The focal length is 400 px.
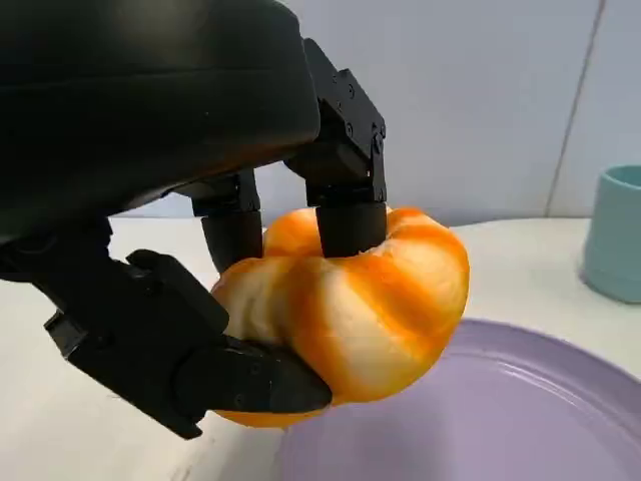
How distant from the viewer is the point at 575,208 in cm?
47.1

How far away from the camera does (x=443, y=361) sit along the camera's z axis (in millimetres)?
261

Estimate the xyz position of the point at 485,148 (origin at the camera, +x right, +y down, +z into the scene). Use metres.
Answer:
(0.178, -0.104, 0.438)

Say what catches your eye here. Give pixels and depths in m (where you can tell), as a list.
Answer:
- roll (361, 302)
- plate (481, 422): 0.220 m

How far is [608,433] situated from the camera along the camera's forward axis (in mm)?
209

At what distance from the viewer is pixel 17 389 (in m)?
0.257

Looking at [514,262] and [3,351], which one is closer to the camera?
[3,351]

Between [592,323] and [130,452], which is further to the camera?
[592,323]

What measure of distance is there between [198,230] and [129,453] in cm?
30.3

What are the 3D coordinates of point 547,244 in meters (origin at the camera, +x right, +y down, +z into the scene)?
(0.239, 0.002, 0.422)

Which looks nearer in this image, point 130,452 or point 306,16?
point 130,452

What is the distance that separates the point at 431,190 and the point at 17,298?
0.438m

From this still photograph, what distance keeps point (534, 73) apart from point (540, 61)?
12 millimetres

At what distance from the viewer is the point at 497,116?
1.374 feet

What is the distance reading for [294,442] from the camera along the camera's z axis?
7.80 inches

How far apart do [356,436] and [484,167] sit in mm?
346

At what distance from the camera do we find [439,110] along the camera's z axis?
1.376 ft

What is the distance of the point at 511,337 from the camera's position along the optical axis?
256mm
